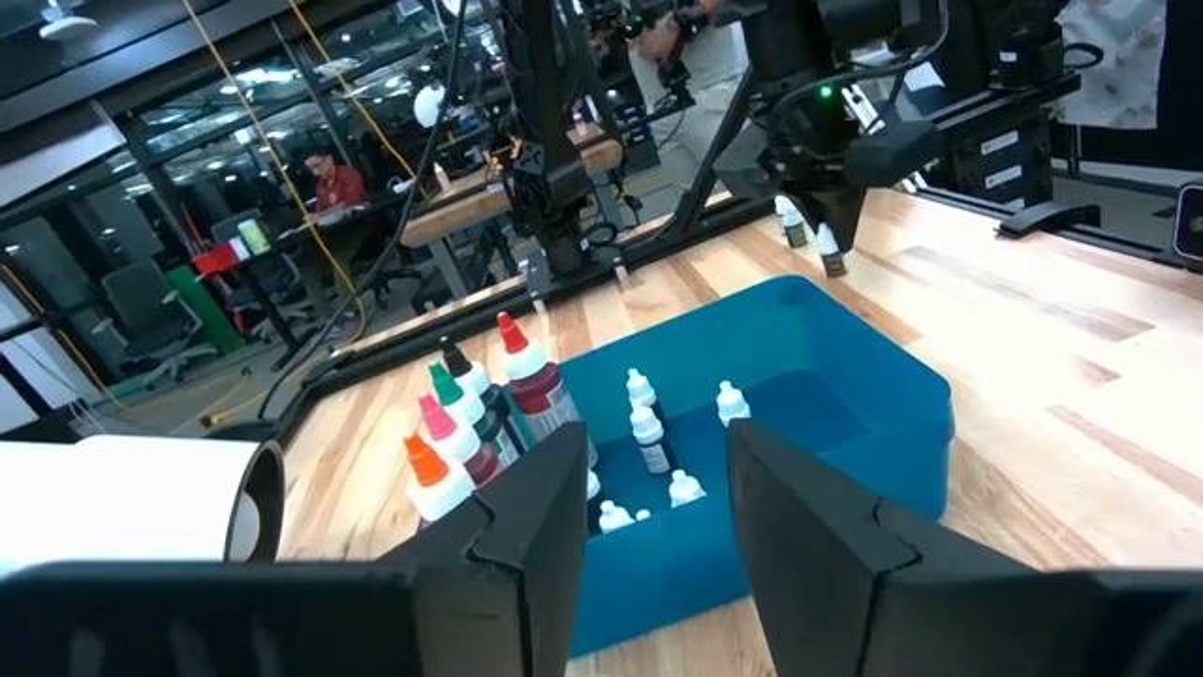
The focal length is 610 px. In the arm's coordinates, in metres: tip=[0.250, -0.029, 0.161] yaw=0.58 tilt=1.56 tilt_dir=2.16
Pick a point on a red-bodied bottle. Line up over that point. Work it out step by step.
Red-bodied bottle: at (546, 403)
Where the gripper would land: below the image
Error right in the image ≈ -0.087 m
Error up in the image ≈ 0.254 m
Image right, in the arm's axes = (cos(yaw), sin(yaw)) = (cos(0.58), sin(0.58)) = (0.836, 0.548)
Image up, in the arm's axes = (-sin(yaw), cos(yaw)) = (-0.548, 0.836)
Move = error right × image right + error up × image up = -0.087 × (0.836, 0.548) + 0.254 × (-0.548, 0.836) = (-0.212, 0.165) m
New position = tip + move = (0.250, -0.029) + (-0.212, 0.165) = (0.038, 0.136) m
Length of the move = √((-0.212)² + 0.165²) = 0.269 m
Lined up already (within 0.02 m)? 0.269 ≥ 0.02, so no
